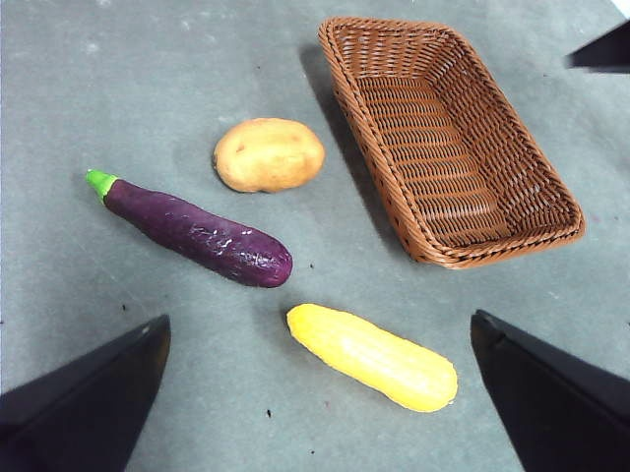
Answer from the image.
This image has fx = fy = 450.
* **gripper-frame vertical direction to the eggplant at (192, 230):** Down.
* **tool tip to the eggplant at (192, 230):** 21.5 cm.
